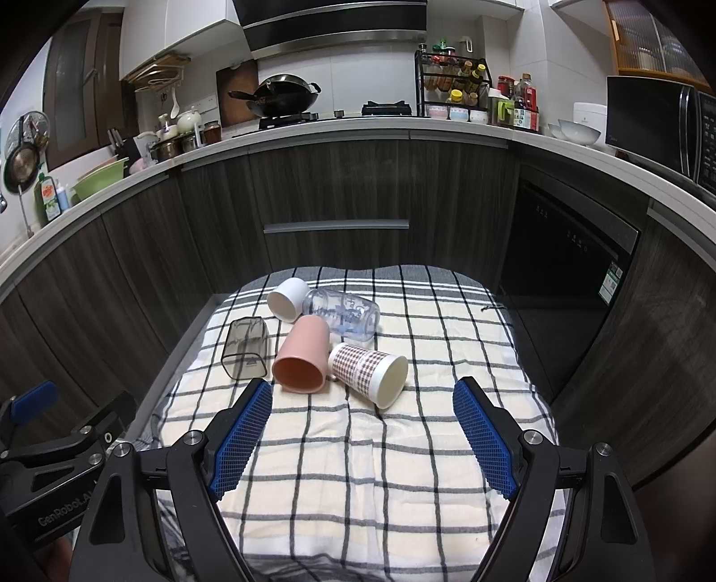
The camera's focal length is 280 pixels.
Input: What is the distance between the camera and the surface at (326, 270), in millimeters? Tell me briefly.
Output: Measured from the camera, the surface at (326, 270) is 647 mm away.
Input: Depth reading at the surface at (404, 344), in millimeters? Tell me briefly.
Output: Seen from the camera, the surface at (404, 344) lies at a depth of 451 mm.
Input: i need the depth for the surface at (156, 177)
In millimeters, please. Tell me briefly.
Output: Along the camera's viewing axis, the surface at (156, 177) is 795 mm out.
